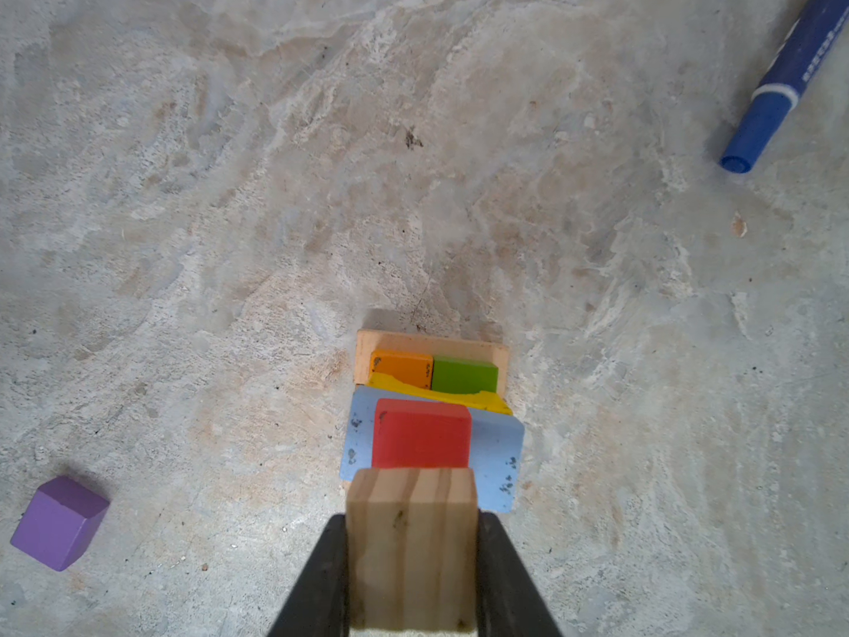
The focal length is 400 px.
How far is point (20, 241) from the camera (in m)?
0.206
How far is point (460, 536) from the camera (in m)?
0.085
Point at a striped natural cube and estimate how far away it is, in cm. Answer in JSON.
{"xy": [413, 510], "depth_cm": 8.6}
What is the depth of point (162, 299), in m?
0.207
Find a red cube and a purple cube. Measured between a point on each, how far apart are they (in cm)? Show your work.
Red cube: pixel (420, 436), depth ~ 12.0 cm
Purple cube: pixel (59, 522), depth ~ 19.5 cm
Difference in the image plane ~ 18.7 cm
Depth difference = 19.5 - 12.0 = 7.5 cm
Straight-line distance = sqrt(difference in the image plane**2 + depth difference**2) = sqrt(18.7**2 + 7.5**2) = 20.1 cm
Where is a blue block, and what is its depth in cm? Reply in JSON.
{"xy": [499, 432], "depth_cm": 13.6}
